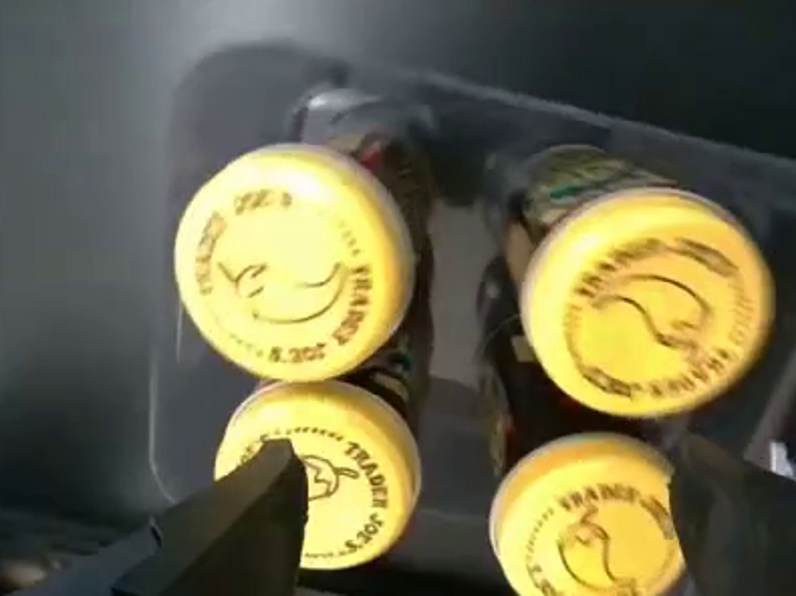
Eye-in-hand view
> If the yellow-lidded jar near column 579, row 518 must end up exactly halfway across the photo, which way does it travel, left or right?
left
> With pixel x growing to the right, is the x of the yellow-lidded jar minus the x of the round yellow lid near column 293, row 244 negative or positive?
positive
